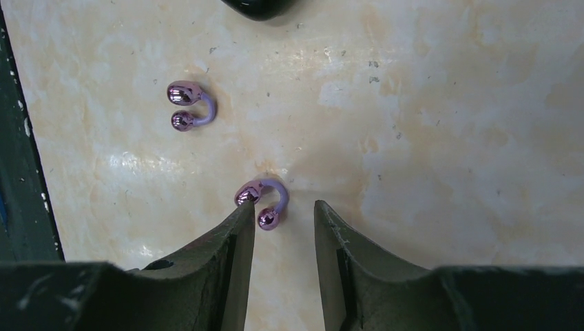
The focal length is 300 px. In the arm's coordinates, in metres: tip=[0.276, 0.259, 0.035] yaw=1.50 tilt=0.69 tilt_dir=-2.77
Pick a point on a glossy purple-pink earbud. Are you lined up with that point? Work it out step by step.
Glossy purple-pink earbud: pixel (248, 193)
Going straight down, the gripper lands at: (296, 196)
Error right in the image ≈ -0.026 m
Error up in the image ≈ 0.000 m
Image right, in the arm's axes = (cos(yaw), sin(yaw)) = (cos(1.50), sin(1.50)) = (0.071, 0.997)
Image up, in the arm's axes = (-sin(yaw), cos(yaw)) = (-0.997, 0.071)
Move = error right × image right + error up × image up = -0.026 × (0.071, 0.997) + 0.000 × (-0.997, 0.071) = (-0.002, -0.026) m
Goal = tip + move = (0.276, 0.259) + (-0.002, -0.026) = (0.274, 0.233) m
Length of the move = √((-0.002)² + (-0.026)²) = 0.026 m
Lined up (within 0.02 m)? 0.026 ≥ 0.02, so no
